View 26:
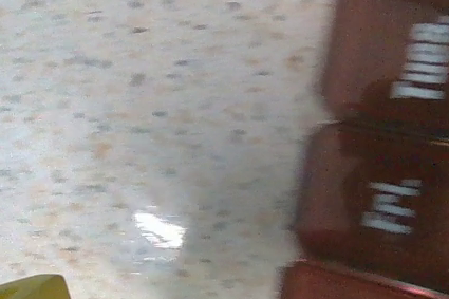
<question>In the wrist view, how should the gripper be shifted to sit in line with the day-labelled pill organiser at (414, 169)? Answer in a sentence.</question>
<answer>The sideways and vertical offset from the gripper's axis to the day-labelled pill organiser at (414, 169) is 2.6 cm right and 3.3 cm up.</answer>
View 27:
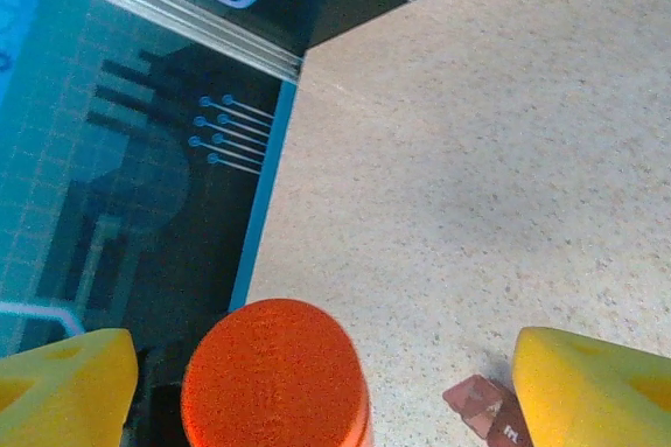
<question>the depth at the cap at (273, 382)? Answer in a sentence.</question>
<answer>The photo places the cap at (273, 382) at a depth of 12.3 cm.</answer>
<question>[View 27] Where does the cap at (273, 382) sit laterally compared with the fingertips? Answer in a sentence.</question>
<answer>I need to move sideways to line up with the cap at (273, 382), and the move is 1.3 cm left.</answer>
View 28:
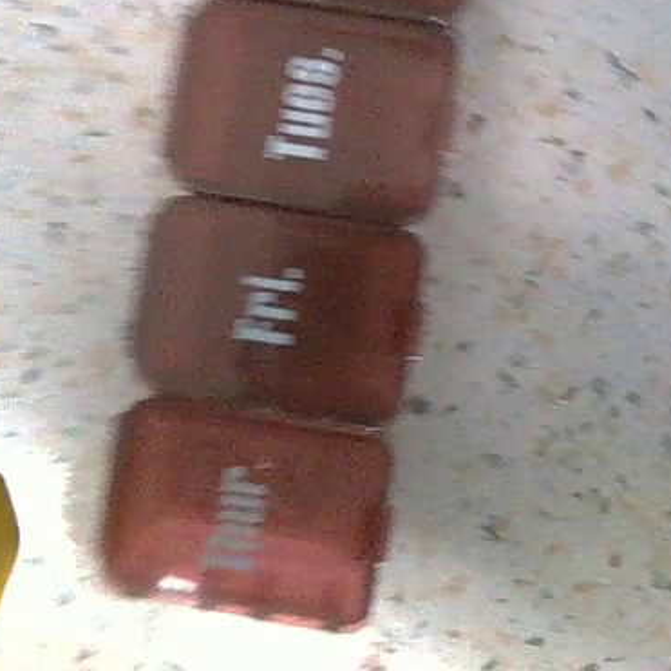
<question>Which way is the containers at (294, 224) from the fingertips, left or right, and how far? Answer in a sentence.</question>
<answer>Measured sideways from the fingers, the position of the containers at (294, 224) is 1.0 cm left.</answer>
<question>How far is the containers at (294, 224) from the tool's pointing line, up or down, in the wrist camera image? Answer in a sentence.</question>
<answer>In the tool frame, the up-or-down offset from the tool line to the containers at (294, 224) is 3.1 cm up.</answer>
